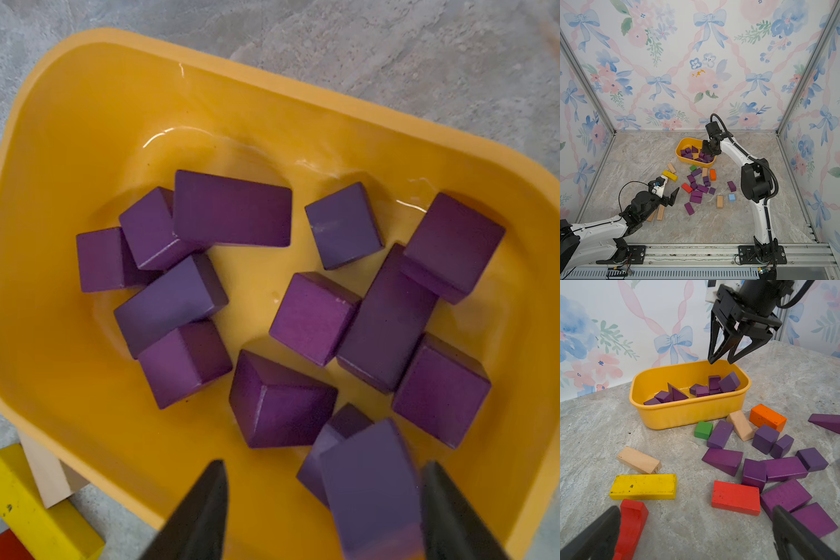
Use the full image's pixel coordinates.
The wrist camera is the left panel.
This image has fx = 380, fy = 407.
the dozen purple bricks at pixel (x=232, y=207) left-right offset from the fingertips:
4.5 cm to the left
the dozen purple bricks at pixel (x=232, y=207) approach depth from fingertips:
9.4 cm
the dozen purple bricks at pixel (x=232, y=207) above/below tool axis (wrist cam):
3.6 cm up
